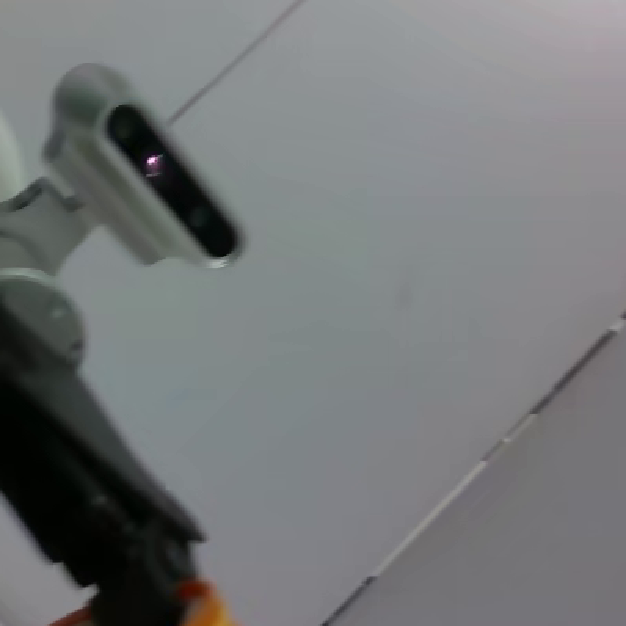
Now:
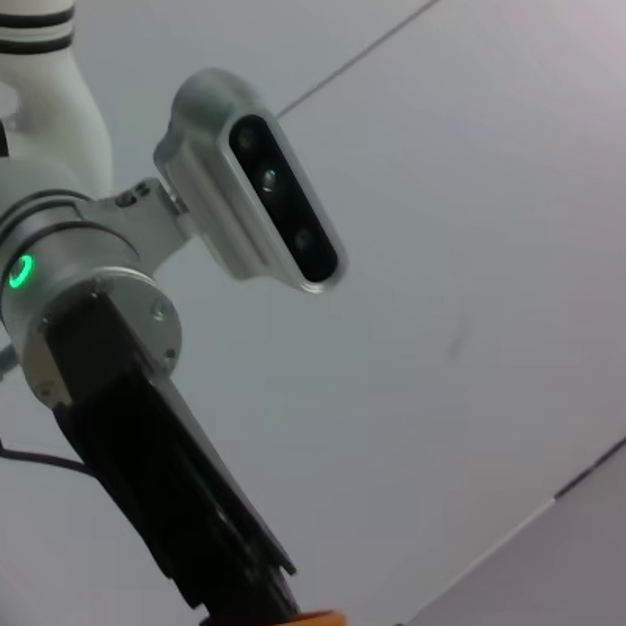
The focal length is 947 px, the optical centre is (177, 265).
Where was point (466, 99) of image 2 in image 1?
[391, 48]
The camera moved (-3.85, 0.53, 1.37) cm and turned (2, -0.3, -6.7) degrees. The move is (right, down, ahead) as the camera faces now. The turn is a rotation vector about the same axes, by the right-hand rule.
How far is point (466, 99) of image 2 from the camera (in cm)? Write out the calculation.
In image 1: (391, 48)
Lens distortion: small
Corrected for the turn = (391, 48) rotated by (-2, 0.3, 6.7) degrees = (417, 109)
Parallax in x = 417 - 466 = -49 px
Pixels from centre = 417 - 177 = 240 px
Depth = (focal length * move right - pixels from centre * move ahead) / parallax = (947 * (-3.85) - 240 * 1.37) / (-49) = (-3645.95 - 328.8) / (-49) = -3974.75 / (-49) = 81.1 cm
